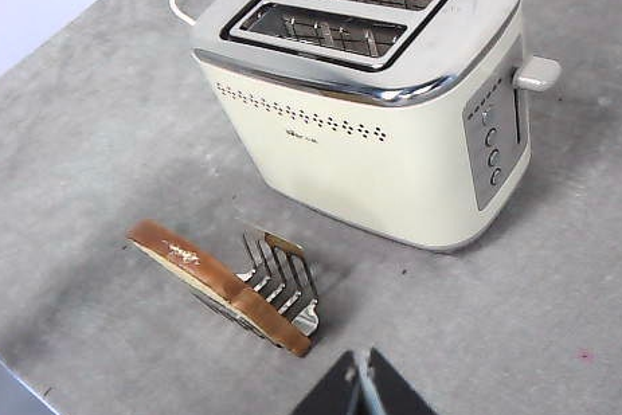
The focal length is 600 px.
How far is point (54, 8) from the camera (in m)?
1.431
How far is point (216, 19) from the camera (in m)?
0.478
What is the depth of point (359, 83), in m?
0.386
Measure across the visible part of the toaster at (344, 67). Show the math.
True size: about 27.6 cm
Edge pixels: (199, 18), (528, 130)
Apparent size = sqrt((528 - 199)^2 + (130 - 18)^2) = 348 px
